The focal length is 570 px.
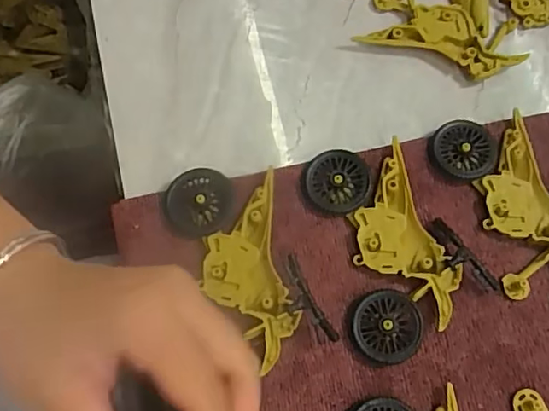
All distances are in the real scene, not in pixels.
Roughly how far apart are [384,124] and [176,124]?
0.409ft

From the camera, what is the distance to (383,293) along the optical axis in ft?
0.976

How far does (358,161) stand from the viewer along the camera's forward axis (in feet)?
1.061

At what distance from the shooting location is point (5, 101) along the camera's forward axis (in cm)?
44.8

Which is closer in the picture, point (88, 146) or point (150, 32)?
point (150, 32)

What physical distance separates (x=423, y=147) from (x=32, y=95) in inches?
12.03

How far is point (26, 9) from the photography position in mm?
642

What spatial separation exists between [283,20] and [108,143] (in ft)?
0.576

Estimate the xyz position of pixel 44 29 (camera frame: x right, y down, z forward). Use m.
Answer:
(-0.262, -0.201, 0.666)

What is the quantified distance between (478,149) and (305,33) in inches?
5.12

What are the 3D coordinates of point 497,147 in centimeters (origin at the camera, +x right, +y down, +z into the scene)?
(13.0, -3.4, 32.8)

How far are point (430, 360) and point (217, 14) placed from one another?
244 millimetres

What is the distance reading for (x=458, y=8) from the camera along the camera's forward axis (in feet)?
1.174

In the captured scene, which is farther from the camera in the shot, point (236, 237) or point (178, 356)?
point (236, 237)

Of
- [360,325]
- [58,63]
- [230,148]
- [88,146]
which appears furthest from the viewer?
[58,63]

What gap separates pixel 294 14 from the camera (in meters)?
0.365

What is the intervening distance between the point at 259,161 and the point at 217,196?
0.036 m

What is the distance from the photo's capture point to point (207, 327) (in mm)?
223

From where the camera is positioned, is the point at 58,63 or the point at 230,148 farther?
the point at 58,63

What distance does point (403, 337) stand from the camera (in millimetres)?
292

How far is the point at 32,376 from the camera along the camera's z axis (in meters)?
0.212

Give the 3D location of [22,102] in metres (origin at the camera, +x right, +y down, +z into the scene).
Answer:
(-0.193, -0.079, 0.448)

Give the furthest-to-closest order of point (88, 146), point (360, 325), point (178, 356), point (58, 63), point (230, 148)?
1. point (58, 63)
2. point (88, 146)
3. point (230, 148)
4. point (360, 325)
5. point (178, 356)
